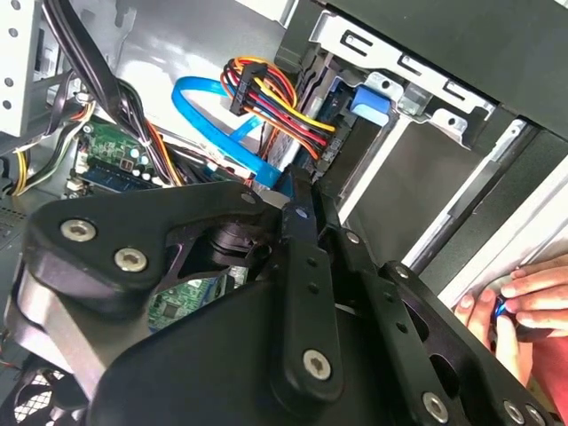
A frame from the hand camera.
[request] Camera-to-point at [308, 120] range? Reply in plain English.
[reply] 0.160 metres.
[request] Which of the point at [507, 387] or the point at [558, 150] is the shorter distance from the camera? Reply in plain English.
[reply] Closer: the point at [507, 387]
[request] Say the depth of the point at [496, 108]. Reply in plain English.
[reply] It's about 0.145 metres away.
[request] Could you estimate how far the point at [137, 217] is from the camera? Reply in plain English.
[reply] Estimated at 0.079 metres.
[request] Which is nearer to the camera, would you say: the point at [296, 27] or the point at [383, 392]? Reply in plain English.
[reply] the point at [383, 392]
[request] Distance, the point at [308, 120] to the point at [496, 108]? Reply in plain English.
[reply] About 0.079 metres apart.
